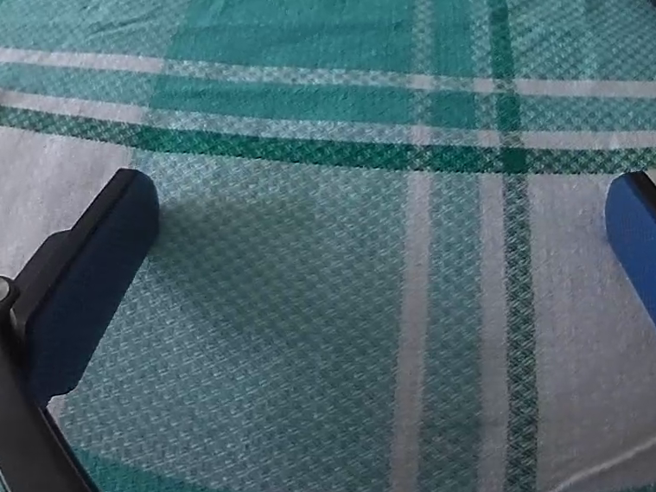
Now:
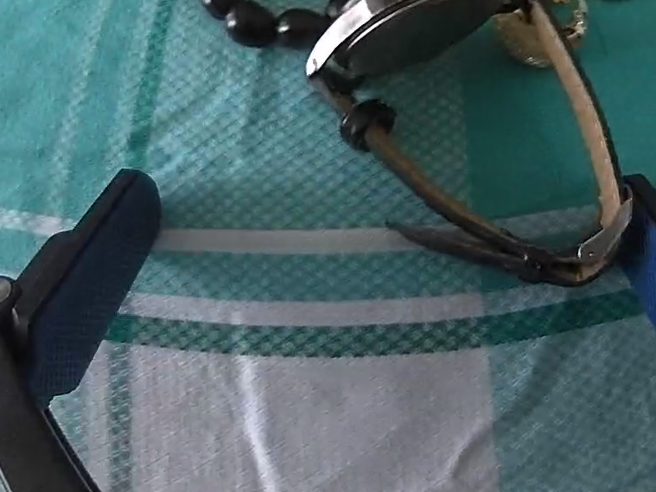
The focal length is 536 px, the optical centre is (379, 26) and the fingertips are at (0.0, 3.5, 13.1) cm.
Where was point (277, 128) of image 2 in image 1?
[607, 16]
